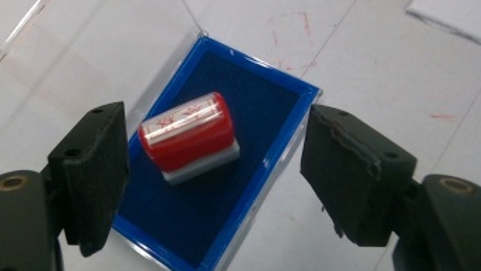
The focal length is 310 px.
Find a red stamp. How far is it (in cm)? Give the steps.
Location: (190, 135)
Opposite edges: (148, 157), (232, 121)
Apparent size = sqrt((232 - 148)**2 + (157 - 121)**2) = 91 px
Real size ~ 3.9 cm
Distance = focal length * real size / apparent size = 310 * 3.9 / 91 = 13.3 cm
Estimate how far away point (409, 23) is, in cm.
20.0
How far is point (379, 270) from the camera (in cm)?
16.6
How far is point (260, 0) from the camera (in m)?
0.219
